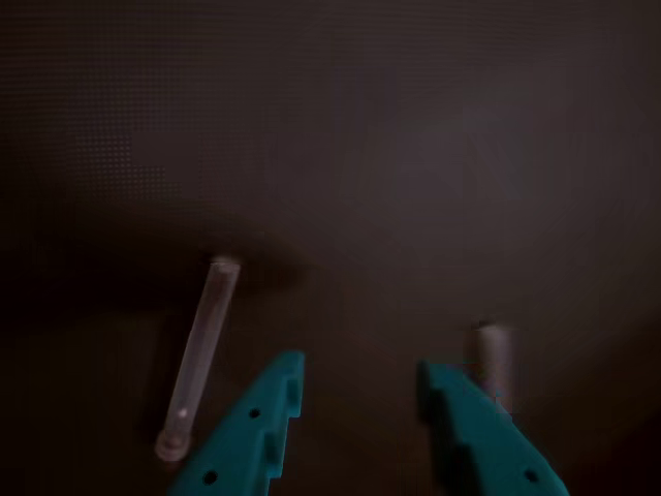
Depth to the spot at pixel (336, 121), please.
16.2 cm, roughly.
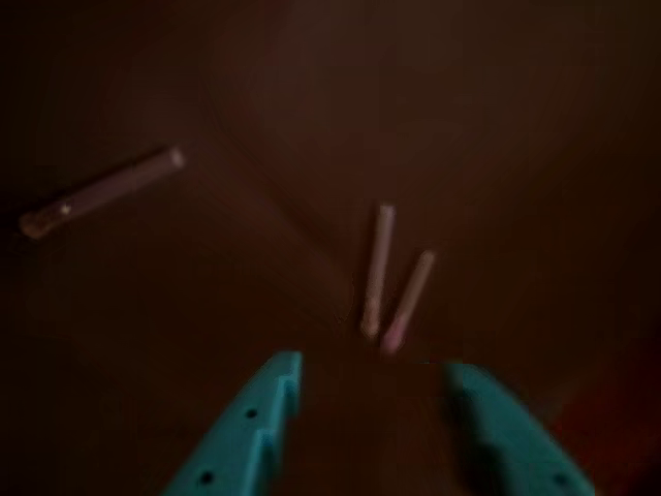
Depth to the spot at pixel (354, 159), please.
21.4 cm, roughly.
